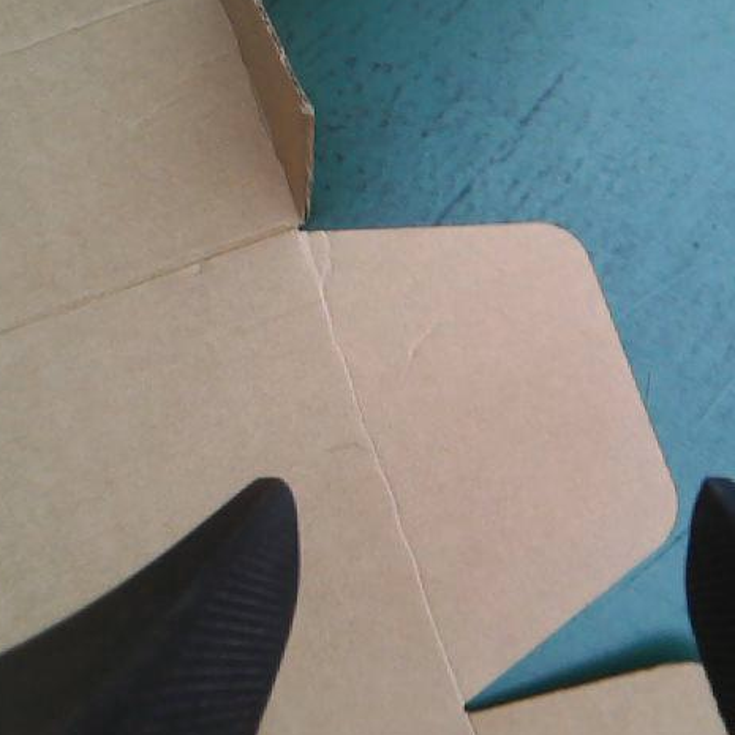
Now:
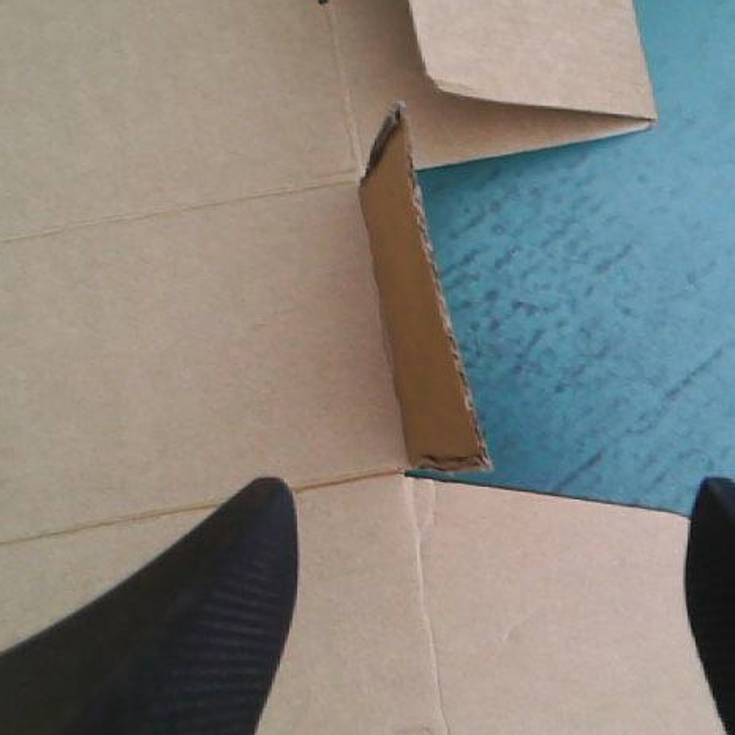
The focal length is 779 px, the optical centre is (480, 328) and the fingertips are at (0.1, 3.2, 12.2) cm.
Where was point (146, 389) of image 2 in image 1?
[60, 193]
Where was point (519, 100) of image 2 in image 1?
out of view
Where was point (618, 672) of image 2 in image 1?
[513, 366]
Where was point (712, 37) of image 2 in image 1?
out of view
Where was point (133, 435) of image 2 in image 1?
[54, 235]
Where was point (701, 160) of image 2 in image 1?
out of view
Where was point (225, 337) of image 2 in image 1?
[120, 136]
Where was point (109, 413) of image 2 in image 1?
[31, 220]
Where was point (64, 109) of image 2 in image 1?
out of view
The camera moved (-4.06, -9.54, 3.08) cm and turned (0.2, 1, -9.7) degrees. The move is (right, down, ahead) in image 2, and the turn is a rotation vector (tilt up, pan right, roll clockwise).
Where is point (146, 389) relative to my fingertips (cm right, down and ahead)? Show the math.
Match in image 1: (60, 193)
Lens distortion: small
With the camera's turn undone = (60, 193) rotated by (-0.2, -1, 9.7) degrees = (72, 124)
Disparity in y = 124 − 389 = -265 px
Pixels from centre = 124 − 328 = -204 px
Depth = (focal length × move down − pixels from centre × move ahead) / disparity = (779 × (-9.54) − (-204) × 3.08) / (-265) = (-7431.66 − (-628.32)) / (-265) = -6803.34 / (-265) = 25.7 cm
Right of the camera = (x − centre x) × depth / focal length = (146 − 480) × 25.7 / 779 = -11.0 cm
Down from the camera = (y − centre y) × depth / focal length = (389 − 328) × 25.7 / 779 = 2.0 cm
Offset = (right, down, depth) − fingertips = (-11.0, 2.0, 25.7) − (0.1, 3.2, 12.2) = (-11.1, -1.2, 13.5) cm
Between the fingers? no
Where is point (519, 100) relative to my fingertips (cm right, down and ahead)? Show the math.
Match in image 1: out of view, so can't triangulate
Depth ≈ 21.9 cm
Right of the camera = (x − centre x) × depth / focal length = (519 − 480) × 21.9 / 779 = 1.1 cm
Down from the camera = (y − centre y) × depth / focal length = (100 − 328) × 21.9 / 779 = -6.4 cm
Offset = (right, down, depth) − fingertips = (1.1, -6.4, 21.9) − (0.1, 3.2, 12.2) = (1.0, -9.6, 9.7) cm
Between the fingers? no
